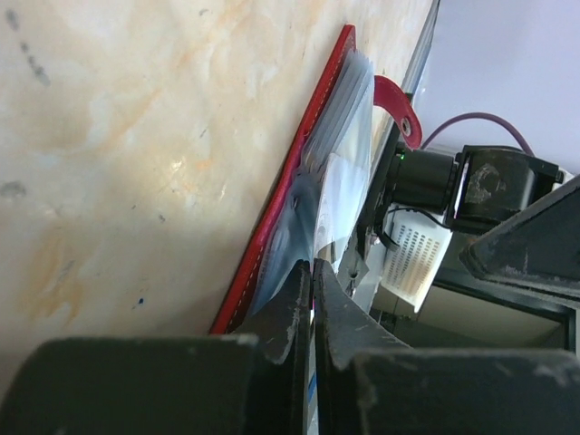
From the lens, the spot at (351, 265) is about thirty-six centimetres away.
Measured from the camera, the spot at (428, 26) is fifty centimetres away.
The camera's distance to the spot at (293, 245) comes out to fourteen centimetres.
